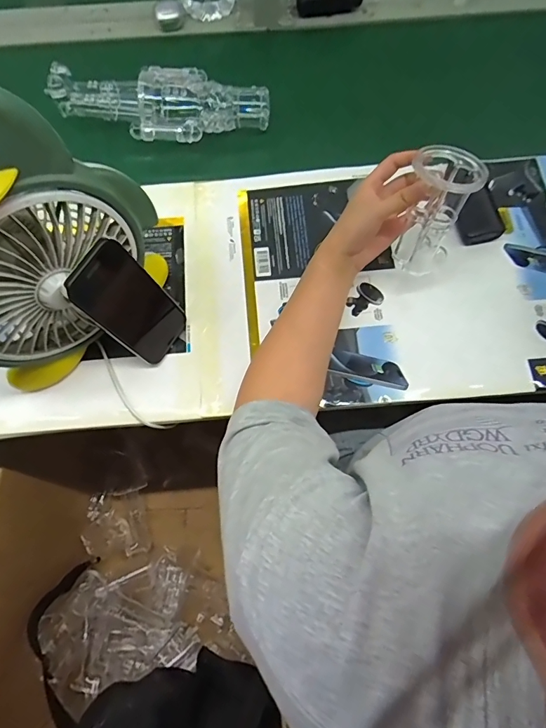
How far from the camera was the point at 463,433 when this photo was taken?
0.31 m

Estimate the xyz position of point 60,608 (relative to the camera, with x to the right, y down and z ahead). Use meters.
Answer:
(-0.355, 0.408, 0.695)

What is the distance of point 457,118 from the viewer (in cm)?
89.8

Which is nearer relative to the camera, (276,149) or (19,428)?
(19,428)

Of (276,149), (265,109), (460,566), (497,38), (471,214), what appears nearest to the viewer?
(460,566)

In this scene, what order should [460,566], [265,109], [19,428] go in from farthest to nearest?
1. [265,109]
2. [19,428]
3. [460,566]

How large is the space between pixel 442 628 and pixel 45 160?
16.16 inches

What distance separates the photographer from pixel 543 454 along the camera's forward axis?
0.910 ft

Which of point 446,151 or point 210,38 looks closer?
point 446,151

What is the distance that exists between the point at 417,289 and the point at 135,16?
0.65 metres

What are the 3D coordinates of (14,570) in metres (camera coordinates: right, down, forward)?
(-0.377, 0.301, 0.606)

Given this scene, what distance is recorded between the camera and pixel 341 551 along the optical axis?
0.663 feet

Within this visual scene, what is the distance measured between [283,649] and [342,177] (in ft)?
1.82

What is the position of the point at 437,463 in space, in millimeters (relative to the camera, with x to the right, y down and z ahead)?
(110, 66, 277)

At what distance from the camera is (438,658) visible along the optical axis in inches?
6.23

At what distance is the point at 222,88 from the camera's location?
1.900ft

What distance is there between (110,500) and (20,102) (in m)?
0.71

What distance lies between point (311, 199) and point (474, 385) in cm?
32.2

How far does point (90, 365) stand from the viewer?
1.651ft

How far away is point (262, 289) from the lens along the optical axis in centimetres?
53.7

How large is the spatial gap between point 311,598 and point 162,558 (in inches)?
27.34

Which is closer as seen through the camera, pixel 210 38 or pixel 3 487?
pixel 3 487

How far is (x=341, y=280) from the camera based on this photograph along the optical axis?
465 mm
